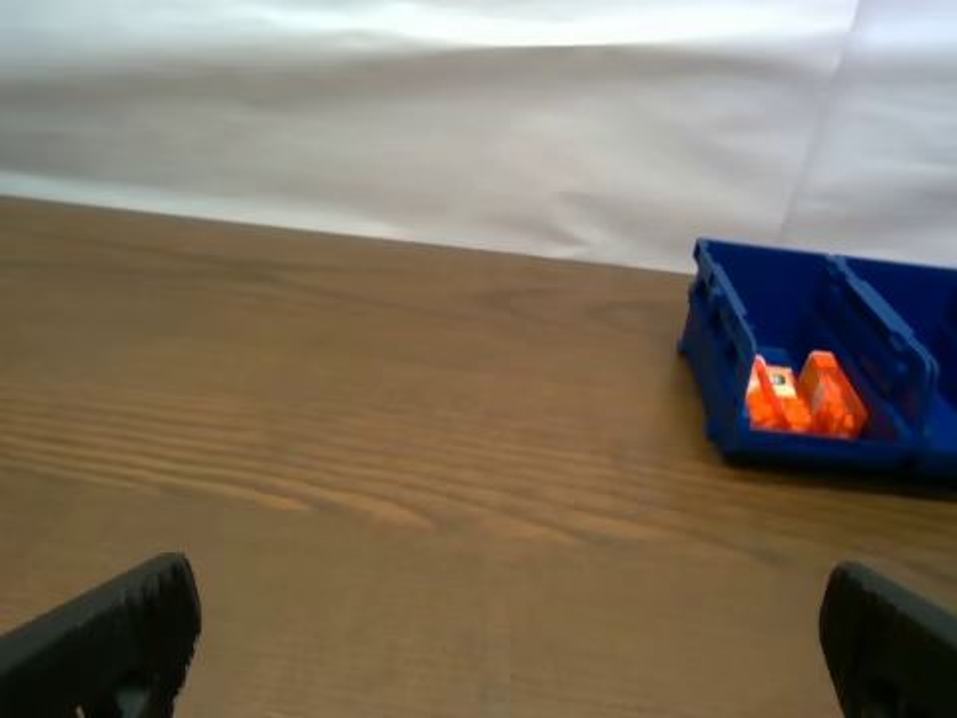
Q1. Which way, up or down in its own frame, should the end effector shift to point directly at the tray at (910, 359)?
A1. In the end effector's frame, the vertical direction toward the tray at (910, 359) is down.

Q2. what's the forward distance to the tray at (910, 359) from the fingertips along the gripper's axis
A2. The tray at (910, 359) is 25.6 centimetres ahead.

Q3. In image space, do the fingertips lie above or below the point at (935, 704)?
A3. In the picture, the fingertips are above the point at (935, 704).

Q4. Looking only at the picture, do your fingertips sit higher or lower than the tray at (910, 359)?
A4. The fingertips are lower in the picture.

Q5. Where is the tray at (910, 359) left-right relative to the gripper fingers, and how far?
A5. 20.9 centimetres right to line up with the tray at (910, 359).

